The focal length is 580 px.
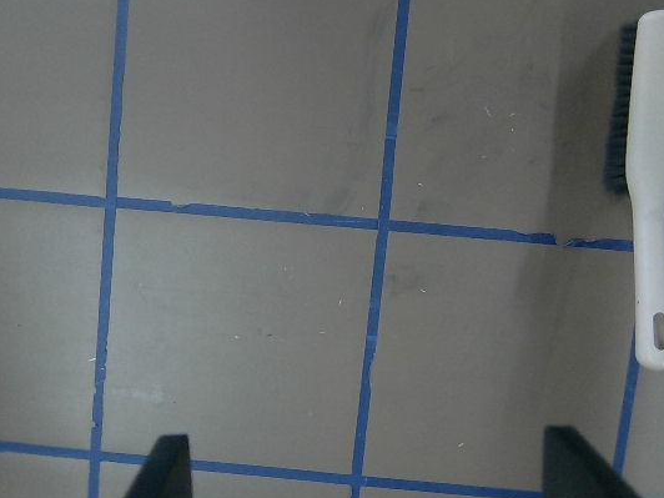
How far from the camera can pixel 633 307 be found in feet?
1.72

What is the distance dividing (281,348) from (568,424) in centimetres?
27.1

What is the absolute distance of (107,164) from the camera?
20.01 inches

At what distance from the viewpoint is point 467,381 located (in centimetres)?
53.2

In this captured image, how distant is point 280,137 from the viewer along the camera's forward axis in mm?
506

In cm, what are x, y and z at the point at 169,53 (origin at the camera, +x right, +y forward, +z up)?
(-14.1, 49.6, 17.0)

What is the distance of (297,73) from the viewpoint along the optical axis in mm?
499

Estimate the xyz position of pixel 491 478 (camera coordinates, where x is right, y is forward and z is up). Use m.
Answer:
(0.147, 0.543, -0.212)

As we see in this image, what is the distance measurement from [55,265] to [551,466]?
1.593 feet

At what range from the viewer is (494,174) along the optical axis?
1.672 feet

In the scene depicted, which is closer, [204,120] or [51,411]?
[204,120]

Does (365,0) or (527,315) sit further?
(527,315)

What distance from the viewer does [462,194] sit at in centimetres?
51.2

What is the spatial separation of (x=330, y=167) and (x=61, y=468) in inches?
14.85

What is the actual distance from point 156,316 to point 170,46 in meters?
0.24

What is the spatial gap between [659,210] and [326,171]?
0.27 meters

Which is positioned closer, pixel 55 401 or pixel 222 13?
pixel 222 13

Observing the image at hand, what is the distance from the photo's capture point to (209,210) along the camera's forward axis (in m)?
0.51

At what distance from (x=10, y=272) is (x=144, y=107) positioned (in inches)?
7.65

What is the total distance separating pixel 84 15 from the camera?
1.614 feet

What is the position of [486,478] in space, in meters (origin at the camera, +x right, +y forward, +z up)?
(0.142, 0.543, -0.212)
